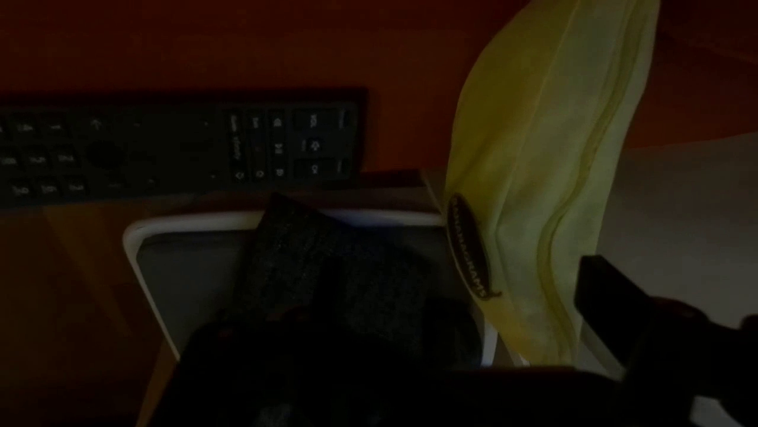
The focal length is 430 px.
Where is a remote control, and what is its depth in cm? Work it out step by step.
Position in the image: (177, 146)
Edge pixels: (180, 92), (185, 192)
Span in the image = √((185 - 180)² + (192 - 92)²) = 100 px
Actual span ≈ 4.2 cm
Depth = focal length · actual span / span in the image = 430 · 4.2 / 100 = 18.1 cm
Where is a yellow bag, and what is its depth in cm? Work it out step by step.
Position in the image: (539, 165)
Edge pixels: (451, 146), (610, 186)
Span in the image = √((610 - 451)² + (186 - 146)²) = 164 px
Actual span ≈ 7.0 cm
Depth = focal length · actual span / span in the image = 430 · 7.0 / 164 = 18.4 cm
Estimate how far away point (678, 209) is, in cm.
41.0
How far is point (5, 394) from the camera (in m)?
1.243
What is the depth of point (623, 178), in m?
0.463
